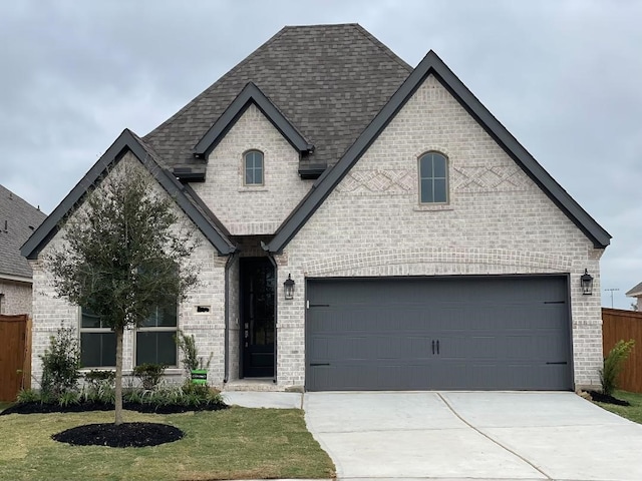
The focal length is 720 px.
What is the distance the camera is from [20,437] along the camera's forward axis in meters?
10.3

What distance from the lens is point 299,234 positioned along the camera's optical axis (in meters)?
15.0

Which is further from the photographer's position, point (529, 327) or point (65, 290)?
point (529, 327)

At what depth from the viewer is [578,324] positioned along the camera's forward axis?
47.9 ft

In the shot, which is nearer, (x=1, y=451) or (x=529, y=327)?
(x=1, y=451)

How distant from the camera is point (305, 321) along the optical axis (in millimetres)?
14938

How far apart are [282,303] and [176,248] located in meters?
4.39

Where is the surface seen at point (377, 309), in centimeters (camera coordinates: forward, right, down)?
(1506, 119, 145)

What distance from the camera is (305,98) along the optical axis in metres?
18.0

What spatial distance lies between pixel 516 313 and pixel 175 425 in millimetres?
7517

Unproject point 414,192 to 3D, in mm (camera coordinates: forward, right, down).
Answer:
(15039, 1970, -1001)

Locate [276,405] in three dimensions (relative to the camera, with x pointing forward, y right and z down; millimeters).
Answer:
(13227, -825, 3048)

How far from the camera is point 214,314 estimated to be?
14742mm

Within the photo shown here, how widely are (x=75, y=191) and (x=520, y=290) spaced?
944 cm

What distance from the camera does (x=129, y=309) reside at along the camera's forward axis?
34.0ft

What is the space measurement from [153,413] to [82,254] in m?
3.59

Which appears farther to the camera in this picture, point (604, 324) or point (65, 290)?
point (604, 324)

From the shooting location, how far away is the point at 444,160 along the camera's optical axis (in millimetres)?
15164

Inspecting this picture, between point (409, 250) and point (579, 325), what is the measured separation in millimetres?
3757

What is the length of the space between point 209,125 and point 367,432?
964 centimetres

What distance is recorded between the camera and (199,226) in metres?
14.6
